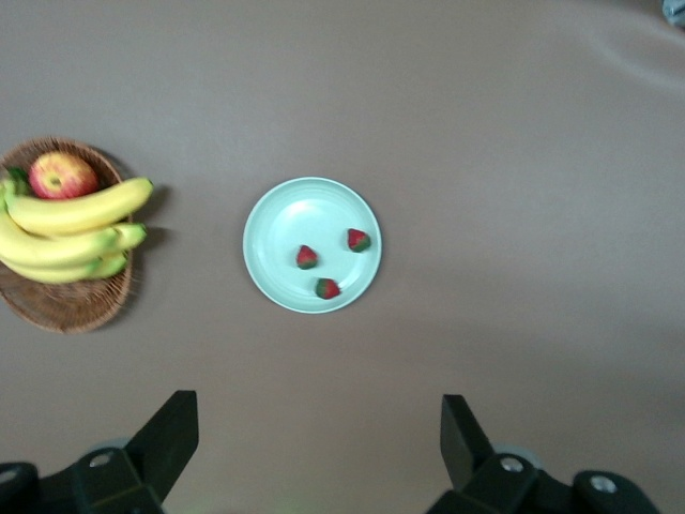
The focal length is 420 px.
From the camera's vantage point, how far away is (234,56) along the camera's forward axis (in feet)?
1.92

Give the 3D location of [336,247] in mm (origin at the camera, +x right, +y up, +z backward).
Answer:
(-14, 21, -622)

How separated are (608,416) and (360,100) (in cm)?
63.9

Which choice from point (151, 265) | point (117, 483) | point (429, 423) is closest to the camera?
point (117, 483)

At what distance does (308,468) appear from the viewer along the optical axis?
2.223 ft

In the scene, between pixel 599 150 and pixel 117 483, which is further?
pixel 599 150

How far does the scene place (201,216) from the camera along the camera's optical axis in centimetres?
61.8

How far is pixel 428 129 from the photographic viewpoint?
0.60 meters

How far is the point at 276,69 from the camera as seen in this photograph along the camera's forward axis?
1.933 feet

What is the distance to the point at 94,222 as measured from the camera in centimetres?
53.4

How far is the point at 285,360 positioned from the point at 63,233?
0.35 meters

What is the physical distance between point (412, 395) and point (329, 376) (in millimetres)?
137

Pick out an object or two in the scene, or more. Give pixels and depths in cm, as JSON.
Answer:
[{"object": "plate", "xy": [285, 230], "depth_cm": 61.8}]

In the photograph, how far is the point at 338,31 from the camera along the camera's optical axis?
22.95 inches

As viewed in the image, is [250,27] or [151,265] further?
[151,265]

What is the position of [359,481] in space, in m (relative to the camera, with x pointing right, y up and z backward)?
(0.022, -0.363, -0.682)

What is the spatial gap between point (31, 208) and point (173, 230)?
0.17 meters

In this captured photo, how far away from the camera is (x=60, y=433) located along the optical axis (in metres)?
0.66
